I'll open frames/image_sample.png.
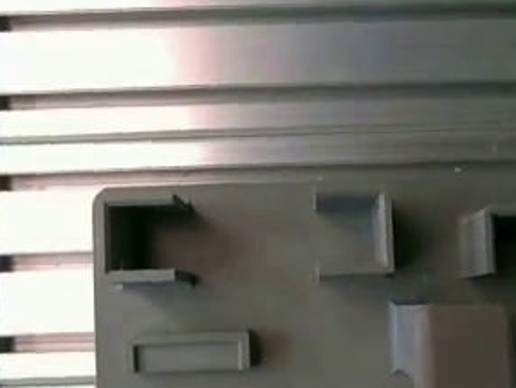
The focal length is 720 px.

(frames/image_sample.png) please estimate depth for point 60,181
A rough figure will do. Around 37 cm
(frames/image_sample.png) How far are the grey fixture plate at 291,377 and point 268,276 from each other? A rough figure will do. Around 5 cm
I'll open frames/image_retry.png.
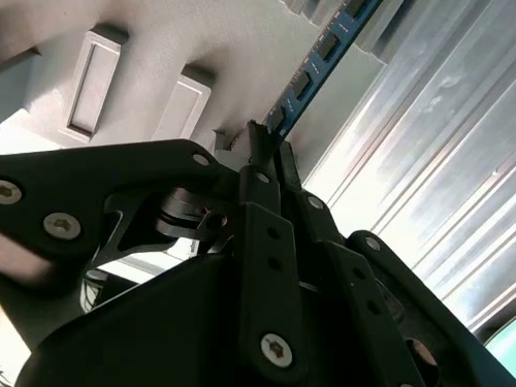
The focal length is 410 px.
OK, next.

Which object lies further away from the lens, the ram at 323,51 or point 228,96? Point 228,96
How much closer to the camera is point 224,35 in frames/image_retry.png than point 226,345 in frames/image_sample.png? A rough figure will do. 13 cm
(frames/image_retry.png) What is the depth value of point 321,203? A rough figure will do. Around 14 cm
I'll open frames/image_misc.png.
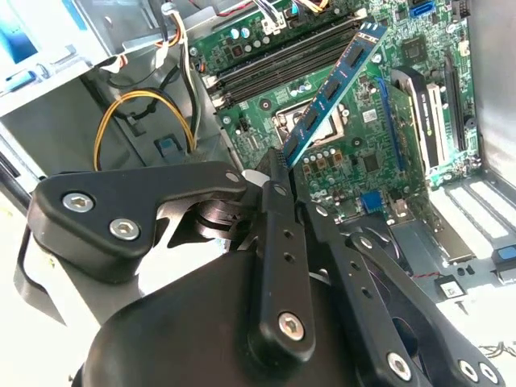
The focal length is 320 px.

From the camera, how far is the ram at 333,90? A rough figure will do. Around 16 cm
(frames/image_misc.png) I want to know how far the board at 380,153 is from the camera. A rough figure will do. Around 35 cm
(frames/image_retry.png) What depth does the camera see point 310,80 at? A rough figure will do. Around 15 cm
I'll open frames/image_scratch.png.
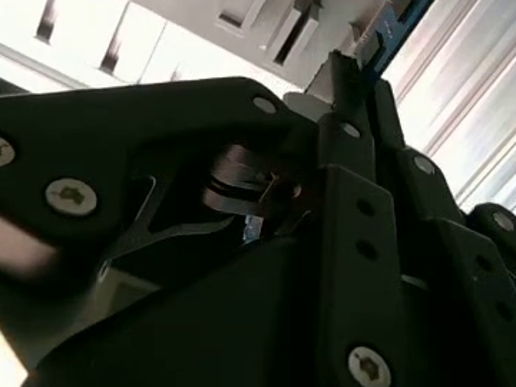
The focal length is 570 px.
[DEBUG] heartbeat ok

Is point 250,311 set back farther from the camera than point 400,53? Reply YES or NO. NO
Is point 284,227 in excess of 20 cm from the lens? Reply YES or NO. NO
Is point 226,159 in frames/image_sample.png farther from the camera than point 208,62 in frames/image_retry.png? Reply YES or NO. YES
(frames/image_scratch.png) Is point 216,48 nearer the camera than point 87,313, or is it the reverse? Point 87,313
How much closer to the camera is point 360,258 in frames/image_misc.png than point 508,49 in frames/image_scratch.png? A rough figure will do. 20 cm
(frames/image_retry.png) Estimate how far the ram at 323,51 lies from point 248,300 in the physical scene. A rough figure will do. Around 10 cm
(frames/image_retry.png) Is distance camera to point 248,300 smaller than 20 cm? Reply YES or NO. YES
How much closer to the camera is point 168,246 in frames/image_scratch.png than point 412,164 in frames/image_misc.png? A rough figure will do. 20 cm
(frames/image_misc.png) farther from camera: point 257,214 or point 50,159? Point 50,159
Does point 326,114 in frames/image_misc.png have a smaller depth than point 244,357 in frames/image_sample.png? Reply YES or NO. YES
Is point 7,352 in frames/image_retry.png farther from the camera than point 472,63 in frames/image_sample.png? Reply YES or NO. NO
